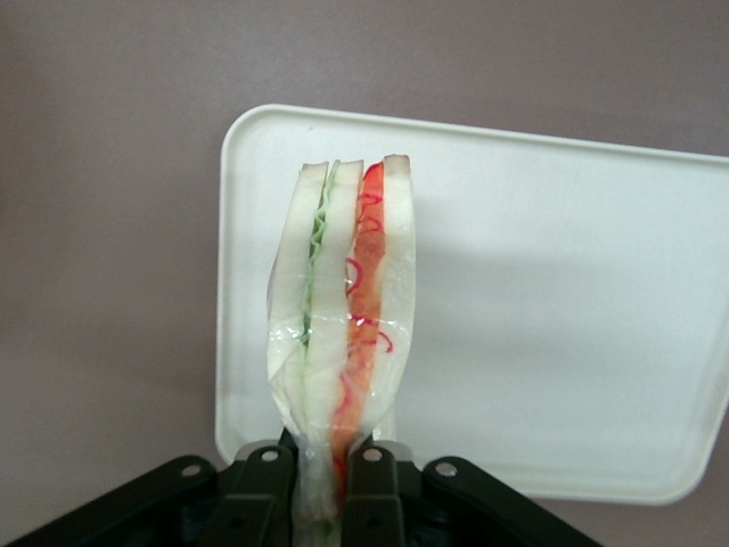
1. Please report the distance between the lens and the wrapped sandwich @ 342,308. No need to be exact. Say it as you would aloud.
Fifteen centimetres
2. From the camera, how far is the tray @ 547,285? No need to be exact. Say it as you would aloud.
Thirty-one centimetres
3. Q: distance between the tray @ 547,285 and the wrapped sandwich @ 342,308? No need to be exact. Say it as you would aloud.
Twenty-one centimetres
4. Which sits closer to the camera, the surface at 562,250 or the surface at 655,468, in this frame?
The surface at 562,250
